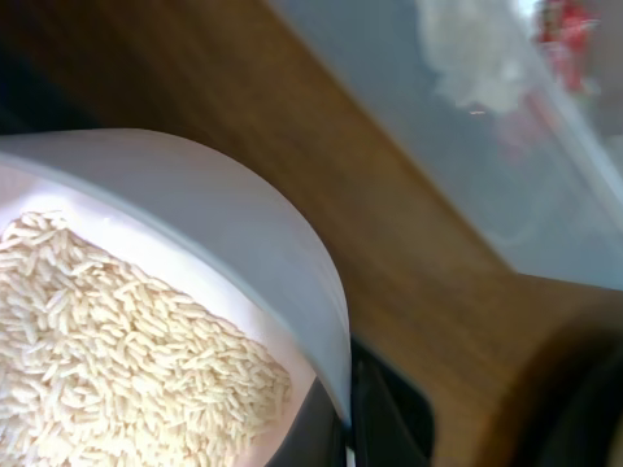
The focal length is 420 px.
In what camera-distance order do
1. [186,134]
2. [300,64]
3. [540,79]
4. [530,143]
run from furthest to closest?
[300,64], [186,134], [530,143], [540,79]

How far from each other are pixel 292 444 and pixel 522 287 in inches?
9.66

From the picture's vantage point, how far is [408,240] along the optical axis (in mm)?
221

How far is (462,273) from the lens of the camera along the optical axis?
0.238 meters

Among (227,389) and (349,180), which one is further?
(349,180)

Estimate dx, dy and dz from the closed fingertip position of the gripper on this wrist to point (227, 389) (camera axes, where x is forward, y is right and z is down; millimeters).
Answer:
(31, -33, 12)

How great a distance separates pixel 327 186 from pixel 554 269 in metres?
0.133

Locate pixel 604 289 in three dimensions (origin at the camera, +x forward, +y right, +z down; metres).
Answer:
(0.307, 0.229, 0.044)

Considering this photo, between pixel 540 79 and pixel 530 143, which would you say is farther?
pixel 530 143

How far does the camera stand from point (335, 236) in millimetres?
201

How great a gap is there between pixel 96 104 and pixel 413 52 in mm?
141

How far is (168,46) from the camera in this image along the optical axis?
170 millimetres

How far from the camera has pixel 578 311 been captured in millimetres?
290

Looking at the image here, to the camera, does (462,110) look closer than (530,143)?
No

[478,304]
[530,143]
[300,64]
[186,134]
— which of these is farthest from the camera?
[478,304]

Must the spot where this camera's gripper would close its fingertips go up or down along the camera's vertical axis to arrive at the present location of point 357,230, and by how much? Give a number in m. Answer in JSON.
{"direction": "up", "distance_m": 0.036}

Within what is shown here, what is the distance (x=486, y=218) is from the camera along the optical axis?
0.221 m

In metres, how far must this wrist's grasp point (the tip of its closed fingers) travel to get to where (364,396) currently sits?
0.021

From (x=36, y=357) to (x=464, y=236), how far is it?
20.4 cm

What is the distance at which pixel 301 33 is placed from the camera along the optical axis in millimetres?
193

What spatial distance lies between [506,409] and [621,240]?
14.4 centimetres

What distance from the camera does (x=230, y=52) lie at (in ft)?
0.594

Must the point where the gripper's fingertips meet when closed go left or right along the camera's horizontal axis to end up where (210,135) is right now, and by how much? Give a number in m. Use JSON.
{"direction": "left", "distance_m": 0.049}

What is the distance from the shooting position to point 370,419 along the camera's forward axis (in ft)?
0.216

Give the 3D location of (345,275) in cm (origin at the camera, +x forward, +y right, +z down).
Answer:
(20.3, 1.7, 2.0)

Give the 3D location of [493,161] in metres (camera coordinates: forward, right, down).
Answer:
(0.175, 0.079, -0.031)

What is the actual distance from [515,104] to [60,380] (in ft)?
0.548
